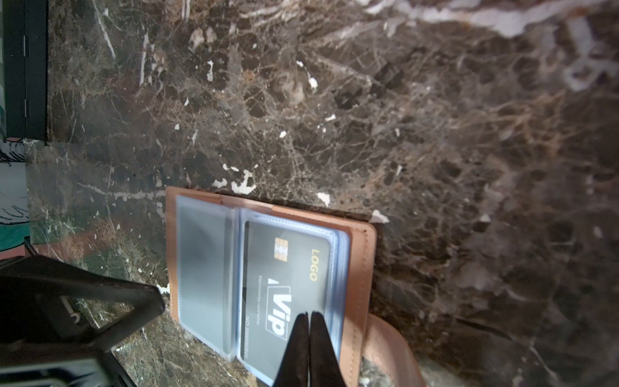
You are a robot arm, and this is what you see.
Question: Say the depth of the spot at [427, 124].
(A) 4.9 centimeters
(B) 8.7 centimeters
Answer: (B) 8.7 centimeters

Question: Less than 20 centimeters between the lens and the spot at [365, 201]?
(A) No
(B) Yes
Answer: (B) Yes

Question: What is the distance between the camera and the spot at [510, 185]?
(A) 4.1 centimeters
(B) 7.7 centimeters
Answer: (B) 7.7 centimeters

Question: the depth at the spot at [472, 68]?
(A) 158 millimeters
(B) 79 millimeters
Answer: (B) 79 millimeters

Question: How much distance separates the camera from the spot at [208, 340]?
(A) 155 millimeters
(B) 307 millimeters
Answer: (A) 155 millimeters

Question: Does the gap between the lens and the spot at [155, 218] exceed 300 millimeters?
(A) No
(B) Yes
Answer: (A) No

